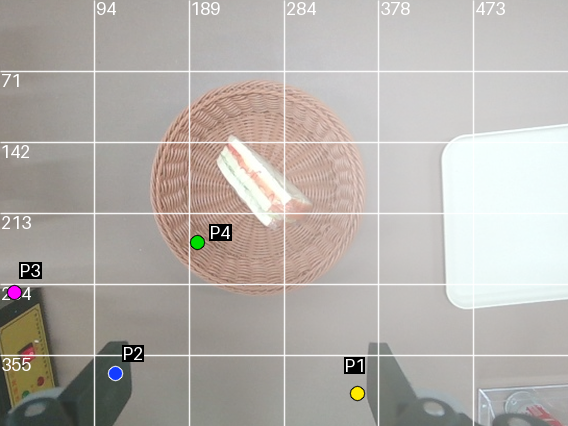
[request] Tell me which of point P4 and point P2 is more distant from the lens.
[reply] Point P4
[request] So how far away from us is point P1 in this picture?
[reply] 0.655 m
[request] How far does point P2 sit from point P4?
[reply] 0.465 m
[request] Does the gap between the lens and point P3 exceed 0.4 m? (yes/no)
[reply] Yes
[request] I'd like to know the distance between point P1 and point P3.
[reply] 0.565 m
